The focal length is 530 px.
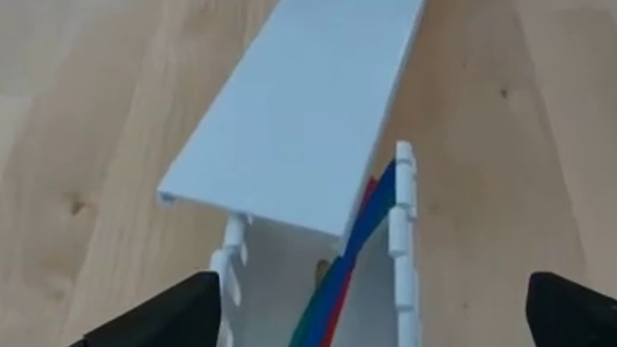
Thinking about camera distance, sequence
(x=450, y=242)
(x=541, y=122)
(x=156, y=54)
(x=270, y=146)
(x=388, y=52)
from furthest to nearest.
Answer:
(x=156, y=54), (x=541, y=122), (x=450, y=242), (x=388, y=52), (x=270, y=146)

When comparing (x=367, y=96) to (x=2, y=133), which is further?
(x=2, y=133)

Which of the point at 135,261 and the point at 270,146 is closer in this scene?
the point at 270,146

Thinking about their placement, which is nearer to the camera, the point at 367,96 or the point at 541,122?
the point at 367,96

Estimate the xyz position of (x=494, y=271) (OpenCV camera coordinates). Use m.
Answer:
(0.062, 0.033, 0.170)

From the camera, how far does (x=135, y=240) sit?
0.18 m

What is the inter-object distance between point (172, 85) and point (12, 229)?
8.4cm

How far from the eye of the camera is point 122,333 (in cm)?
7.6

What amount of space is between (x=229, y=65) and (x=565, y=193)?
14.7 cm

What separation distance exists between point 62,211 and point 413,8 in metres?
0.14

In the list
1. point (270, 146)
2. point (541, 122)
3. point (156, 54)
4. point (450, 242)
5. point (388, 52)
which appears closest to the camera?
point (270, 146)

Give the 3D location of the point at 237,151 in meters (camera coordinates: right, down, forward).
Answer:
(-0.017, -0.005, 0.132)

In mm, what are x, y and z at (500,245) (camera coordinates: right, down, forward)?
(66, 25, 175)

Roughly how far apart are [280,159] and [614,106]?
0.511 ft

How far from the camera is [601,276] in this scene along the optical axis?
0.546 ft

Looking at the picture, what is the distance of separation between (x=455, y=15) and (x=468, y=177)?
0.306 ft

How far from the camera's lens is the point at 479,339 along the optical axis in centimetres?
15.7

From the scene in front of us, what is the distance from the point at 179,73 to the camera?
9.18 inches

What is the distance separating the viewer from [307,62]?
0.15m

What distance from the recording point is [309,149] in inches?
5.15

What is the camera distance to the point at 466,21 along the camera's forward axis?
244 mm

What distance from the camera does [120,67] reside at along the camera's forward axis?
23.8 cm

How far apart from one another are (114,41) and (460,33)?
0.16 meters
